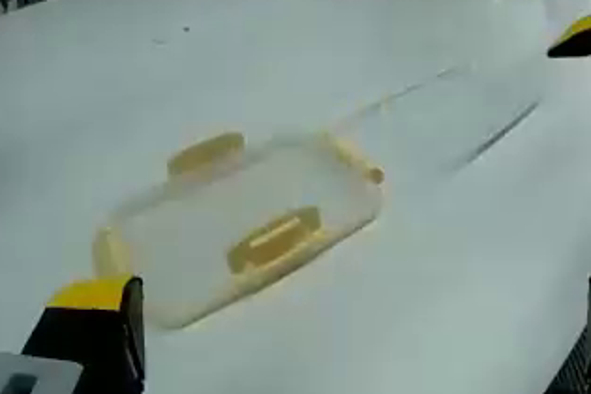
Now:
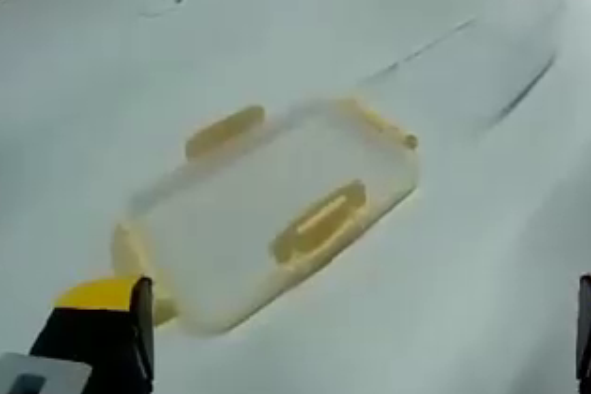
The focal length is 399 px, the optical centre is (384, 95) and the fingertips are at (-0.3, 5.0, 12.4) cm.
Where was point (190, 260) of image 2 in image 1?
[162, 265]
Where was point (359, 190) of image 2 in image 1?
[314, 214]
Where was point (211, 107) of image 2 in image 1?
[195, 131]
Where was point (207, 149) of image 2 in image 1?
[187, 169]
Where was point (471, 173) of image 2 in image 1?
[432, 208]
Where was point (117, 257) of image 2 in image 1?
[97, 258]
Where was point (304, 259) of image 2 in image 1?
[258, 271]
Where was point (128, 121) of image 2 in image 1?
[123, 137]
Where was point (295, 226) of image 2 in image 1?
[248, 240]
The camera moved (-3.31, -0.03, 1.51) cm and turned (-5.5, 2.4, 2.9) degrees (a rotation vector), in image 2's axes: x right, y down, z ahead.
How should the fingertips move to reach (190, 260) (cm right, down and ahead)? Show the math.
Match in image 1: (162, 265)
Lens distortion: too large to triangulate
Estimated depth ≈ 18.7 cm
Right of the camera ≈ -10.7 cm
Down from the camera ≈ 9.1 cm
Offset = (right, down, depth) - fingertips = (-10.7, 9.1, 18.7) - (-0.3, 5.0, 12.4) = (-10.4, 4.1, 6.3) cm
Would closing now pinch that exact spot? no
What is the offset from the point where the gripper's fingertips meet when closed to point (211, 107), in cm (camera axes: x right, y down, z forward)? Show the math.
Match in image 1: (195, 131)
Lens distortion: too large to triangulate
Estimated depth ≈ 30.4 cm
Right of the camera ≈ -14.2 cm
Down from the camera ≈ 1.0 cm
Offset = (right, down, depth) - fingertips = (-14.2, 1.0, 30.4) - (-0.3, 5.0, 12.4) = (-13.9, -4.0, 18.0) cm
Would closing now pinch that exact spot? no
